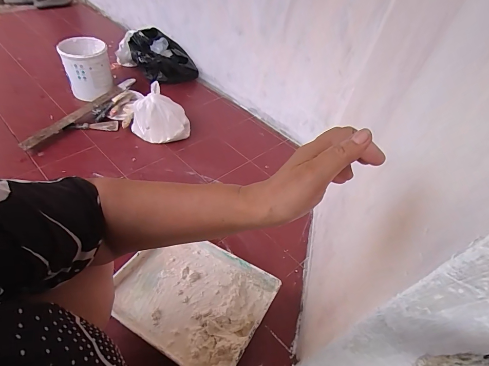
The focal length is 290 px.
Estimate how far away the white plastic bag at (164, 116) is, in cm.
107.7
